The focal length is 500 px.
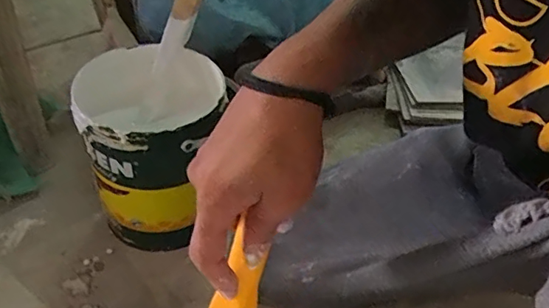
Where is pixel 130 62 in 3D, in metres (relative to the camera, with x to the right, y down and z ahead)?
(-0.174, -0.111, 0.606)

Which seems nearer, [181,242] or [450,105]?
[181,242]

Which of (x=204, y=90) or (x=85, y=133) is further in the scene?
(x=204, y=90)

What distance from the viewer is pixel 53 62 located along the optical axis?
41.21 inches

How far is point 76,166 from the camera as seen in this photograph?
79.1 centimetres

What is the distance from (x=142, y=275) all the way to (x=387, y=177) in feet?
1.089

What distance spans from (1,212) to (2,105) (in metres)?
0.149

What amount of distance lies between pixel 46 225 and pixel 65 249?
0.186ft

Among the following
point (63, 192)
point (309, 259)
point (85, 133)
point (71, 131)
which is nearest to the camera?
point (309, 259)

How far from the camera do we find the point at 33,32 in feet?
3.881

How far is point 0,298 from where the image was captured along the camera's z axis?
58.9 cm

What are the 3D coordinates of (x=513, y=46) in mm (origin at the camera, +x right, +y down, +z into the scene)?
(127, -57, 266)

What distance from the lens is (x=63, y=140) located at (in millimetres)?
797

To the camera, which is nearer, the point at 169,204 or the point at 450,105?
the point at 169,204

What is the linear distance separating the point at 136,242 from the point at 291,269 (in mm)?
259

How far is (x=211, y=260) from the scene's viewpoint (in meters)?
0.299

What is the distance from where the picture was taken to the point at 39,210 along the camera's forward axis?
70.8 centimetres

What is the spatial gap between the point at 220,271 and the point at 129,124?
327 mm

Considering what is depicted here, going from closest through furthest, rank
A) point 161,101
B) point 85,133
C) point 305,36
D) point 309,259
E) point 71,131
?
1. point 305,36
2. point 309,259
3. point 85,133
4. point 161,101
5. point 71,131

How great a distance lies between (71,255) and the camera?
64.7 centimetres

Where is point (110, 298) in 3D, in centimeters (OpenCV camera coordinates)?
(-19.5, 17.1, 59.6)

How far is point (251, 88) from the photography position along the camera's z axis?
29.3cm
